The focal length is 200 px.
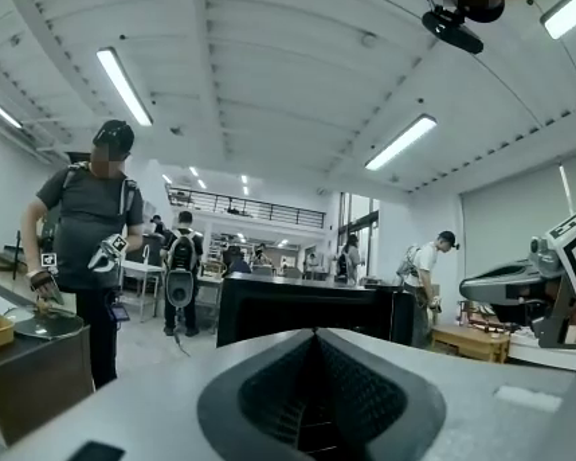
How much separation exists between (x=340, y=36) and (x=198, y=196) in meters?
4.724

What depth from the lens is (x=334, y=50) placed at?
1.423 meters

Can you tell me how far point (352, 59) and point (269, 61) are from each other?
0.803 metres

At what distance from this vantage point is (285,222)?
500.8 cm

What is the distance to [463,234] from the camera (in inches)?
110.87

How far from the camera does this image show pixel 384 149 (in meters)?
2.188

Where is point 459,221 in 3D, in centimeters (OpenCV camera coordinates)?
(302.3, -15.4, 284.8)

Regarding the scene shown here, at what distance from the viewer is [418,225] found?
369.5cm

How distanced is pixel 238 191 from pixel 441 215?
4.574 m

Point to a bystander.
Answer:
[89,242]

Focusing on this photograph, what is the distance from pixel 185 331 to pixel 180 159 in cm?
290.5

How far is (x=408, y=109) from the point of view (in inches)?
73.63

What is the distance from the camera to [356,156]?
2.955m

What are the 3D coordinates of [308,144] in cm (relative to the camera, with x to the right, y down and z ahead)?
(29.0, -133.1, 298.2)

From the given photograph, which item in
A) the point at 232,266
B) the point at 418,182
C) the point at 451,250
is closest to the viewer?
the point at 451,250

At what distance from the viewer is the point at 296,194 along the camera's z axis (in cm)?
505.2

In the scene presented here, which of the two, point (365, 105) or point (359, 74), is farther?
point (365, 105)

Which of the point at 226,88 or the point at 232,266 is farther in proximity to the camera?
the point at 232,266

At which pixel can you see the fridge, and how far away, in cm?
[304,312], 41.3 cm
